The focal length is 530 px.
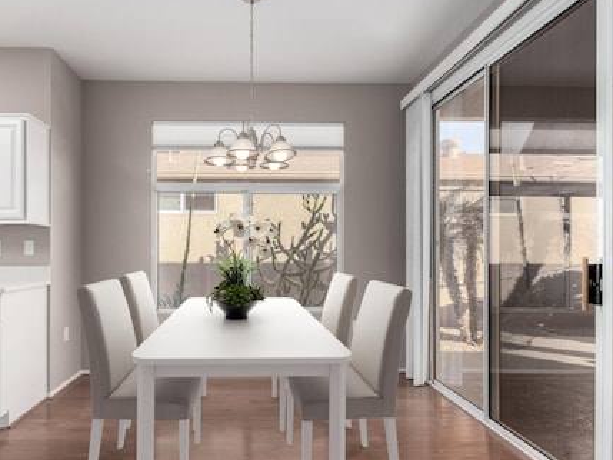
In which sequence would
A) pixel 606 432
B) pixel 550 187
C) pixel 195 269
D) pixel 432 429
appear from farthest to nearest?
pixel 195 269
pixel 432 429
pixel 550 187
pixel 606 432

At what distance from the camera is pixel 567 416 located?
2746 millimetres

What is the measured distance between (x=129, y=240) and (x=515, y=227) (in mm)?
3213

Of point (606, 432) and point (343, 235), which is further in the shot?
point (343, 235)

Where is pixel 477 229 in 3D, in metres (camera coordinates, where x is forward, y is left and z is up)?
(3.76, -1.16, 0.00)

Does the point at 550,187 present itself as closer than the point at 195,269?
Yes

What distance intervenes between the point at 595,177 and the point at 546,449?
1.44 metres

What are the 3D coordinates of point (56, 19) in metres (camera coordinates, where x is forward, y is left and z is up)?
(3.44, 1.69, 1.43)

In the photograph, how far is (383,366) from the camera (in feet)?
7.64

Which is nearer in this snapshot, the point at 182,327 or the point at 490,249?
the point at 182,327

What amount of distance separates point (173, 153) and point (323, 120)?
1442 mm

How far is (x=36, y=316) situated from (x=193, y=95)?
2403 mm

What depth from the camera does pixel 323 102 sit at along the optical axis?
500 centimetres

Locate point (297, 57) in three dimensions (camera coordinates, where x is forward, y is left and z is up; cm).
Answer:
(432, 8, 139)

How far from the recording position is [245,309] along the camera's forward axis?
2.78 meters

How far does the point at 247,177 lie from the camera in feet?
16.3

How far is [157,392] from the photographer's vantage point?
227 cm

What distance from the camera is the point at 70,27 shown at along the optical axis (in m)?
3.58

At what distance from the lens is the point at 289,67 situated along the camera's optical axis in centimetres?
455

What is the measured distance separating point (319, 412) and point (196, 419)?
41.6 inches

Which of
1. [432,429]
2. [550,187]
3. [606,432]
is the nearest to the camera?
[606,432]

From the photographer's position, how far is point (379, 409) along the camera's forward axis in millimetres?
2334

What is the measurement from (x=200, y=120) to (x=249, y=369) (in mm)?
3382
